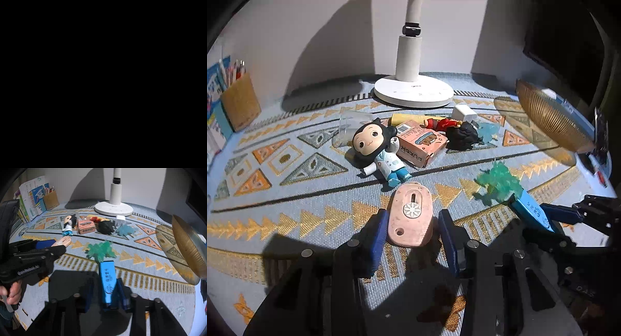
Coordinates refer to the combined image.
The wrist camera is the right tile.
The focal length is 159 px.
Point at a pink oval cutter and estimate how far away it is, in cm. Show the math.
Location: (410, 215)
Opposite edges: (390, 214), (432, 215)
Apparent size = √((432 − 390)² + (215 − 214)²) = 42 px
True size ≈ 3.4 cm
Distance from the camera = focal length × true size ÷ apparent size = 159 × 3.4 ÷ 42 = 12.9 cm
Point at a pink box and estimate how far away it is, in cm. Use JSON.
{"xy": [422, 145], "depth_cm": 15.9}
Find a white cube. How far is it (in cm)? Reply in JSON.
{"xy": [463, 112], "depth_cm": 20.5}
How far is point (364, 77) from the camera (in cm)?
32.2
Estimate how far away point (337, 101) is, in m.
0.254
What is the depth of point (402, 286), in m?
0.093
